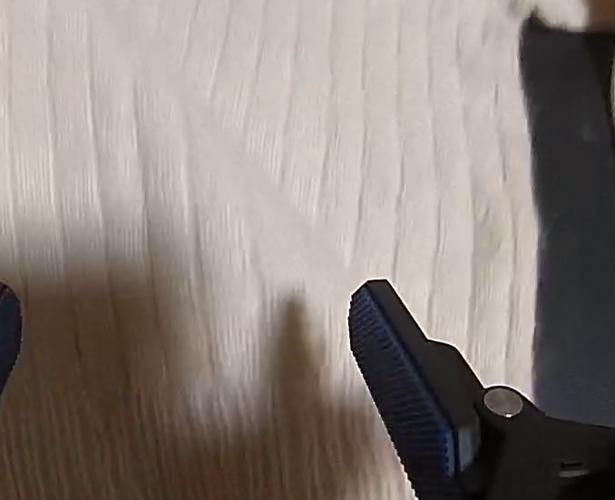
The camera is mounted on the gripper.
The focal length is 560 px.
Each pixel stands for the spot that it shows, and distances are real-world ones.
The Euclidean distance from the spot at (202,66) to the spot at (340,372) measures 13.9 cm.
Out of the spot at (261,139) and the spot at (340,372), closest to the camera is the spot at (340,372).
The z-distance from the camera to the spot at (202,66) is 22.8 cm.
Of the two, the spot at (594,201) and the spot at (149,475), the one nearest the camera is the spot at (149,475).
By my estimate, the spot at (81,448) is 17.0 cm from the camera.
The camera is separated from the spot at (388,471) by 16.7 cm.
